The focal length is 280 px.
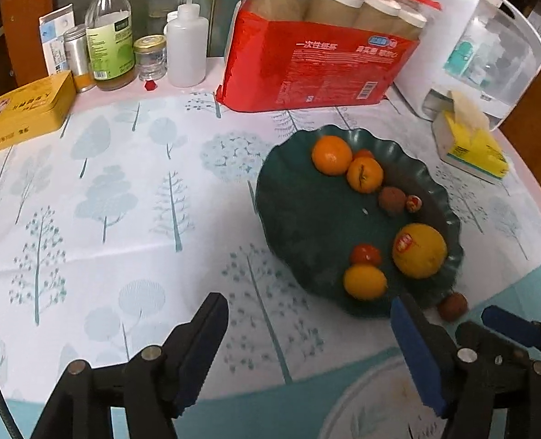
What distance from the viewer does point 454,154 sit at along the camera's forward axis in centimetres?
36.5

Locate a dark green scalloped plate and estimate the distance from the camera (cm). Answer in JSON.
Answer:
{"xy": [308, 217], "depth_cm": 28.0}

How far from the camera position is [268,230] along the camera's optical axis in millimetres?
240

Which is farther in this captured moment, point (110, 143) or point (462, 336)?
point (110, 143)

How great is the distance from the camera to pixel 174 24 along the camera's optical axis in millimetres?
300

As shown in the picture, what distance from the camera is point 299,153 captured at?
0.31 meters

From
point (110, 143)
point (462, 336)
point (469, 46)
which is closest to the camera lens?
point (462, 336)

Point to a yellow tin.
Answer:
(24, 112)

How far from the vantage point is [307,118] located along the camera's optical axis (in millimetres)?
378

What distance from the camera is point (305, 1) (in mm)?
228

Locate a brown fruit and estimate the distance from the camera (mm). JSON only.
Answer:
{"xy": [453, 306], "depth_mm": 225}

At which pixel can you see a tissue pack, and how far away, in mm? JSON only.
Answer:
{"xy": [472, 140], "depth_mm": 346}

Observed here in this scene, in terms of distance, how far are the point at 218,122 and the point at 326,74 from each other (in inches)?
6.11

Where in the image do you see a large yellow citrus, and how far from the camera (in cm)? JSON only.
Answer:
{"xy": [419, 251], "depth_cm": 22.6}

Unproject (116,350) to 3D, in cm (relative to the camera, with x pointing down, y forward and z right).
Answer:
(10.5, 18.9, -13.1)

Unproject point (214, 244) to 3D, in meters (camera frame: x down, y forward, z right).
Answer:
(0.023, 0.255, -0.052)

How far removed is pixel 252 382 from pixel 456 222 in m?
0.28

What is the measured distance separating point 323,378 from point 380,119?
0.39 meters

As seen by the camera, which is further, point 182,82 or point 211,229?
point 182,82

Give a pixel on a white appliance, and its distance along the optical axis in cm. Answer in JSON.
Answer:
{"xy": [476, 48], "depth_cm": 35.9}

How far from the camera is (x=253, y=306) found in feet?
0.75

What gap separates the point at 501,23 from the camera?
315 millimetres

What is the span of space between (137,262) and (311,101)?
30.8cm
